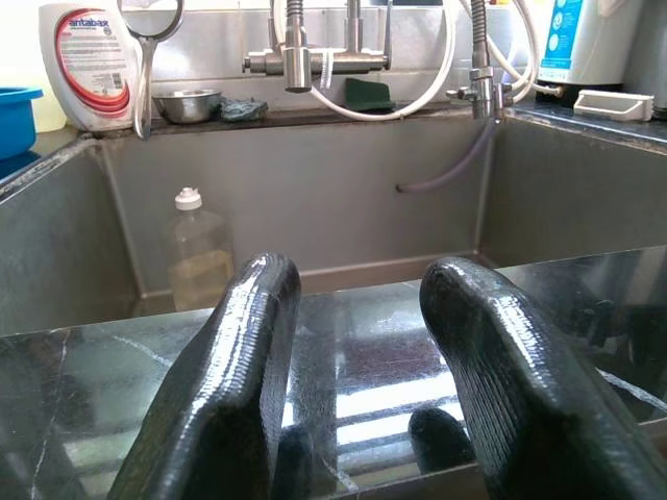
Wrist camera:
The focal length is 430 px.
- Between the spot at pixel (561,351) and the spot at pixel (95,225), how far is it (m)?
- Straight line: 0.488 m.
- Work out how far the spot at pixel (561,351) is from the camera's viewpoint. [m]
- 0.061 m.
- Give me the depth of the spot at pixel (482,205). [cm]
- Somewhere near 62.7 cm.
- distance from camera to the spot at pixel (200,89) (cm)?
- Roughly 53.7 cm from the viewpoint.
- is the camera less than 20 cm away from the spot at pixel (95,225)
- No
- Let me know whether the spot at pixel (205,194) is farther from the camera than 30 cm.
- Yes
